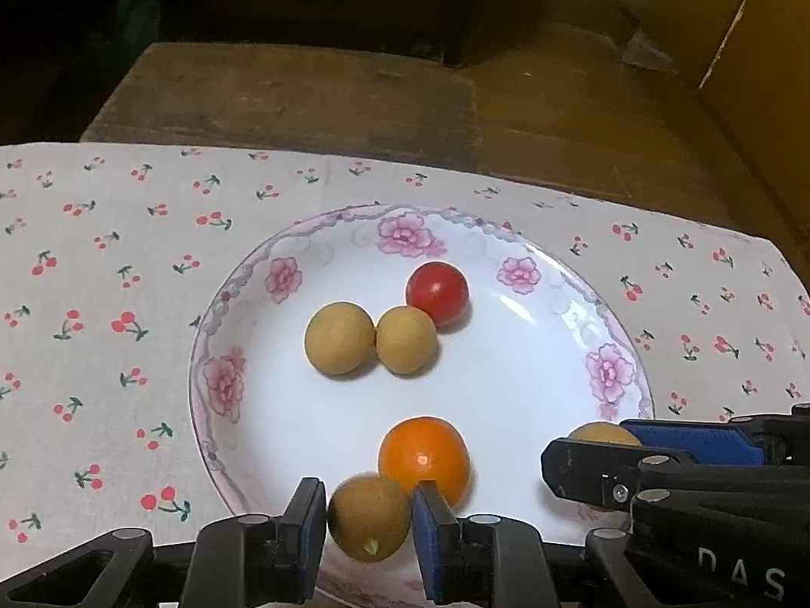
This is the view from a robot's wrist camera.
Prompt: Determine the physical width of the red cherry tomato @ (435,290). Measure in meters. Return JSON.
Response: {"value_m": 0.028}

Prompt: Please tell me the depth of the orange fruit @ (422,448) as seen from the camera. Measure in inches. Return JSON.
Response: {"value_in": 7.7}

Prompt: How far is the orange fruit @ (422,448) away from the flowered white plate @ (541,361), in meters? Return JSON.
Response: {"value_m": 0.091}

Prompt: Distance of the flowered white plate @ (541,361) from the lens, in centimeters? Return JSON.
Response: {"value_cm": 25.6}

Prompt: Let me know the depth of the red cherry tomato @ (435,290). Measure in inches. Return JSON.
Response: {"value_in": 9.6}

